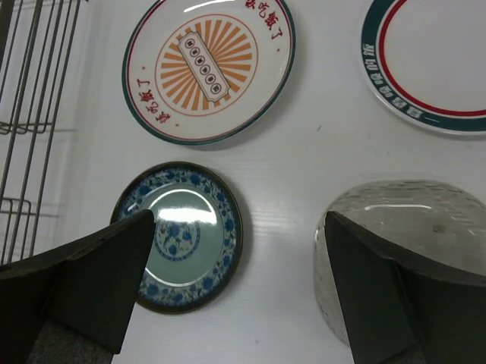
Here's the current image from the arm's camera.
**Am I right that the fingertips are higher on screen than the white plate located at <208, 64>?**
No.

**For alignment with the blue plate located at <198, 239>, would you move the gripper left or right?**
Left, I think.

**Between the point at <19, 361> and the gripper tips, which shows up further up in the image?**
The gripper tips are further up in the image.

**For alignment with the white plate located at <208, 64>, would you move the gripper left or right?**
Left, I think.

